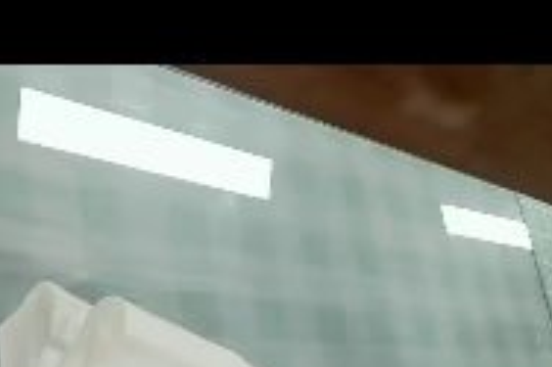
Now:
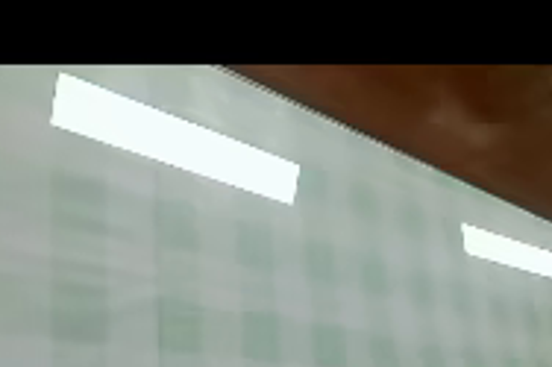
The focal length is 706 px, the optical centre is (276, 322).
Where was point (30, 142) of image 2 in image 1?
out of view
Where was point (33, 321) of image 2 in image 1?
out of view
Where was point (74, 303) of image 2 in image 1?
[4, 292]
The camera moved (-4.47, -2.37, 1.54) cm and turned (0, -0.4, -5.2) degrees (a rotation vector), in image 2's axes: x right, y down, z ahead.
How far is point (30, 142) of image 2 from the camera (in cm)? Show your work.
Match in image 1: out of view, so can't triangulate
Estimated depth ≈ 45.7 cm
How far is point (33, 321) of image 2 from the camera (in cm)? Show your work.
Match in image 1: out of view, so can't triangulate
Estimated depth ≈ 42.8 cm
